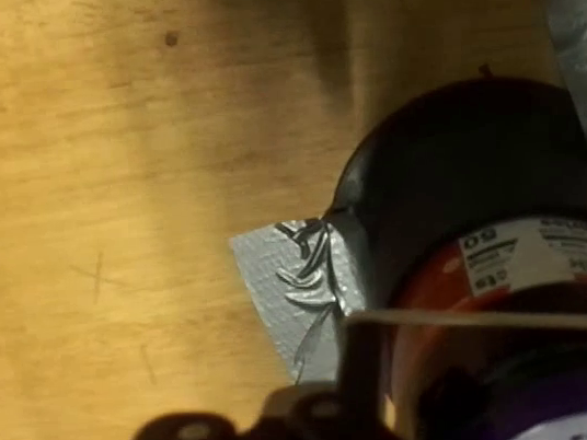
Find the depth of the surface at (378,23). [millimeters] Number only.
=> 236
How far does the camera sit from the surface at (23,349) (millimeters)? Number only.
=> 293
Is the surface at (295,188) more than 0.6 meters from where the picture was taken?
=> no
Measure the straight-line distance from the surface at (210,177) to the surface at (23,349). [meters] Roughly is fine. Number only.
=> 0.09
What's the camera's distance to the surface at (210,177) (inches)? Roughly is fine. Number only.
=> 10
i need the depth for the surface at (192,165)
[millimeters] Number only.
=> 259
